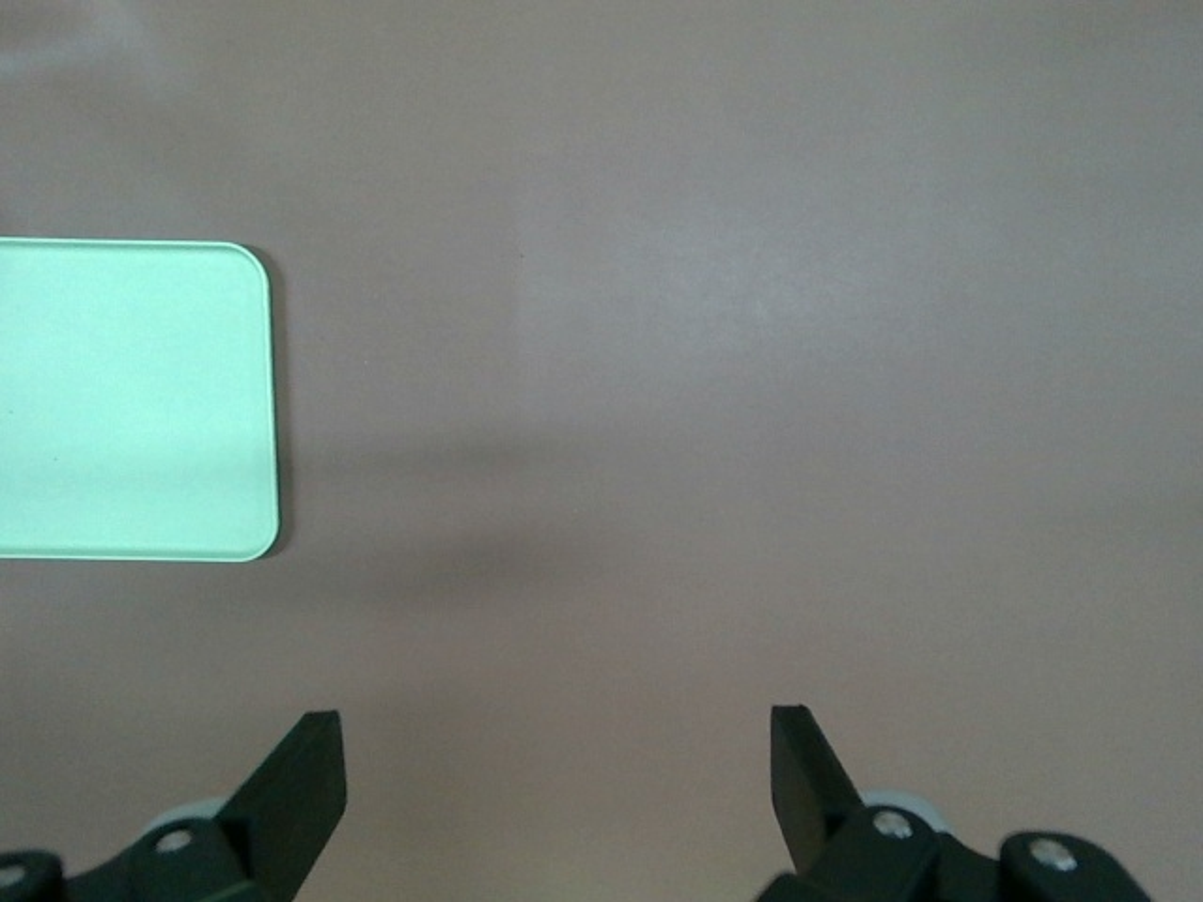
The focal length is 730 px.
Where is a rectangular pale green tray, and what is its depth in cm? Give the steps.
Position in the image: (136, 342)
Endpoints: (139, 241), (139, 559)
Apparent size = 559 - 241 = 318 px
Actual size ≈ 26.8 cm
Distance from the camera = focal length · actual size / apparent size = 730 · 26.8 / 318 = 61.5 cm
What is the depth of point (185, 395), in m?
0.61
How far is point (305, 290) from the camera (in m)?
0.60
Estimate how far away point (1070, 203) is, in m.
0.58
